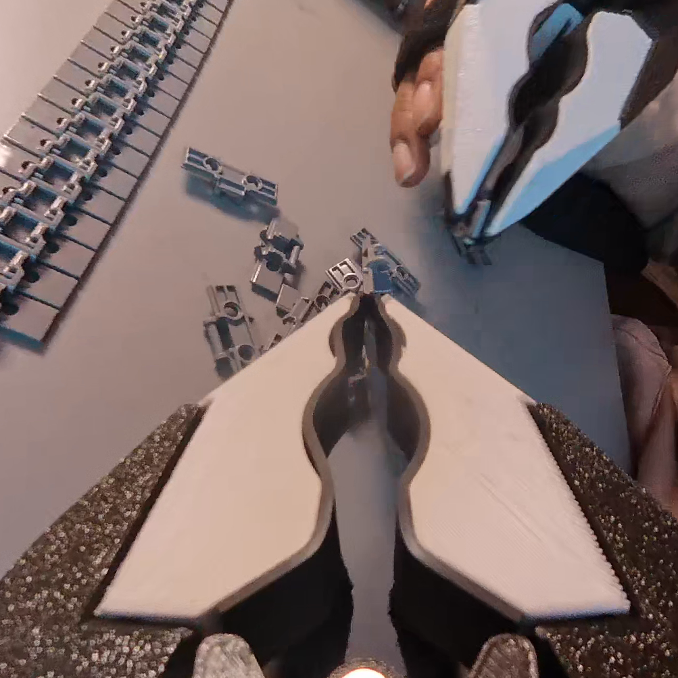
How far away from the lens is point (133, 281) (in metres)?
0.182

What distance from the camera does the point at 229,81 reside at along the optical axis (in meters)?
0.253

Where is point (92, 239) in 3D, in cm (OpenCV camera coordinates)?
(-7.6, -3.1, 18.0)

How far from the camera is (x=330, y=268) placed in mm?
226

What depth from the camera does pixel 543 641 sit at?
0.193 ft

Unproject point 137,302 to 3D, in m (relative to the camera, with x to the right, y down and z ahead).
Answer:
(-0.063, -0.011, 0.180)

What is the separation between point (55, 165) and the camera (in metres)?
0.185

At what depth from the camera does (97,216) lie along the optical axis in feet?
0.605

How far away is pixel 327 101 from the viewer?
28.5cm

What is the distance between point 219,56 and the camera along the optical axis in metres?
0.258

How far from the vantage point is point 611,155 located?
339mm

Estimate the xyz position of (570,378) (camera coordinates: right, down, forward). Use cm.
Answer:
(12.7, 2.1, 28.6)
